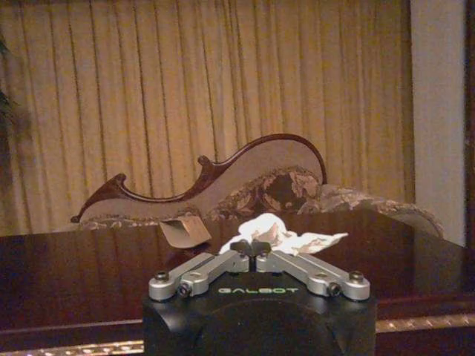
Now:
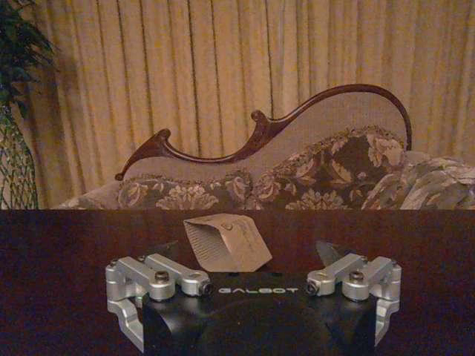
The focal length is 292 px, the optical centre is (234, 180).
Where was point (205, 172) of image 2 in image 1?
[159, 210]
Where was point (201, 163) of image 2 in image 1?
[155, 202]
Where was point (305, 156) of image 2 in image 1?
[243, 191]
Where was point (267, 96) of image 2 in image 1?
[211, 143]
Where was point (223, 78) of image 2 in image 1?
[171, 129]
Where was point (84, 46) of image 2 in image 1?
[39, 99]
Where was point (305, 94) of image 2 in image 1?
[242, 142]
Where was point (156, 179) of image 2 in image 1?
[114, 218]
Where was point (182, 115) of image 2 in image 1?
[134, 161]
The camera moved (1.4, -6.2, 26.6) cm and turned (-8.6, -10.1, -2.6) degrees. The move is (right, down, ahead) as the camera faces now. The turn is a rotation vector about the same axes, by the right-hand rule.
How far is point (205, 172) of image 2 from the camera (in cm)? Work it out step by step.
Same point in image 1: (159, 210)
Lens distortion: small
Without the rotation = (159, 210) rotated by (8.6, 10.1, 2.6) degrees = (212, 164)
Shift in y = 164 - 172 = -8 px, too small to triangulate
Depth ≈ 168.6 cm
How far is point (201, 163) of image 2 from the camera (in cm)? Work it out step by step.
Same point in image 1: (155, 202)
Lens distortion: small
Without the rotation = (155, 202) rotated by (8.6, 10.1, 2.6) degrees = (208, 156)
Shift in x = 208 - 201 = 7 px, too small to triangulate
Depth ≈ 172.6 cm
